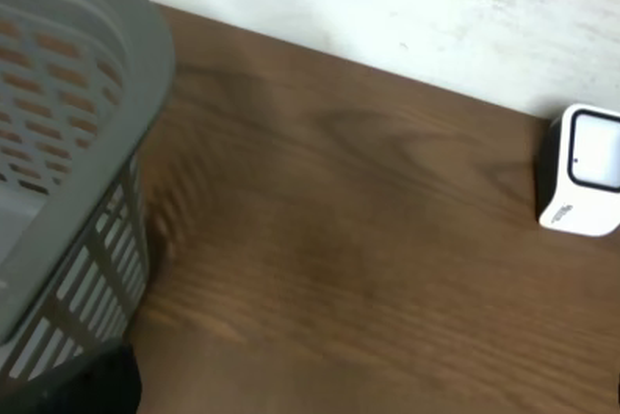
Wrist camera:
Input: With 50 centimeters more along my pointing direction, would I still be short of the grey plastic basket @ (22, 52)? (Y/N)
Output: N.
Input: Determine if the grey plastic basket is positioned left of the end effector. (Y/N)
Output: Y.
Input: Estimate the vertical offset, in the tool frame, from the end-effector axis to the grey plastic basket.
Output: Up by 1.0 centimeters.
